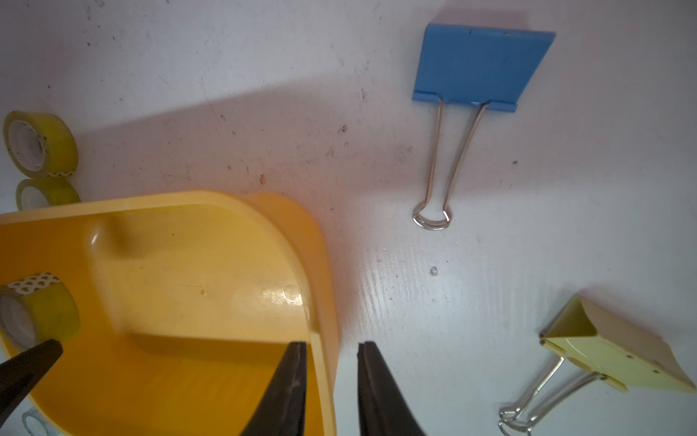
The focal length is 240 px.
Looking at the gripper, is the blue clip located at (479, 64) off to its left or its right? Answer in a sentence. Answer: The lateral correction needed for the blue clip located at (479, 64) is to the right.
How far to the side of the end effector does the yellow clip located at (611, 358) lie? Answer in a sentence. Answer: With respect to the gripper tips, the lateral displacement of the yellow clip located at (611, 358) is 14.4 centimetres right.
Estimate how much forward motion is left before the fingertips come level with the yellow clip located at (611, 358). Answer in a sentence. Answer: Depth-wise, along the approach, the yellow clip located at (611, 358) lies in front of the fingers by 2.3 centimetres.
Is the yellow clip located at (611, 358) higher or lower than the gripper's aim point in the wrist camera, and by what distance? Answer in a sentence. Answer: In the wrist camera image, the vertical offset of the yellow clip located at (611, 358) from the gripper's pointing line is 3.2 centimetres down.
